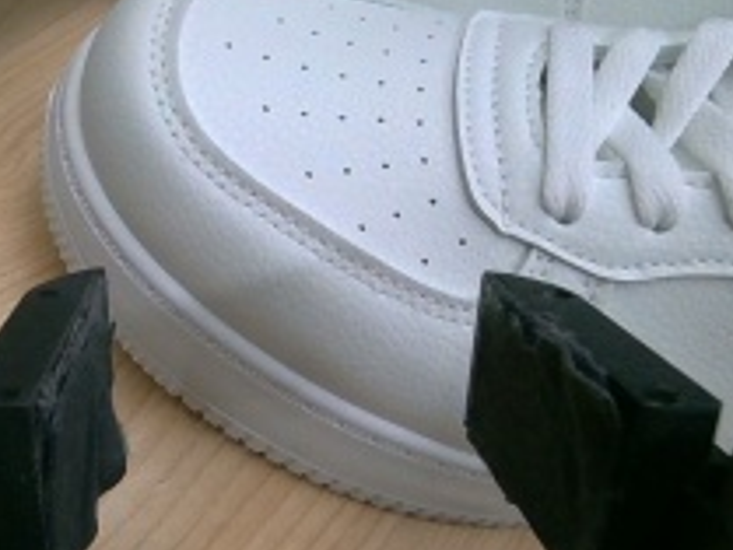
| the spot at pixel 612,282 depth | 145 mm |
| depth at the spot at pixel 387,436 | 151 mm |
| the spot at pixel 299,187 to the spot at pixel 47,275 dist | 67 mm |
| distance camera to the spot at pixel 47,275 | 163 mm |
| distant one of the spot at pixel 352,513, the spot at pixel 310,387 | the spot at pixel 352,513 |
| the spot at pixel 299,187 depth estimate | 136 mm |
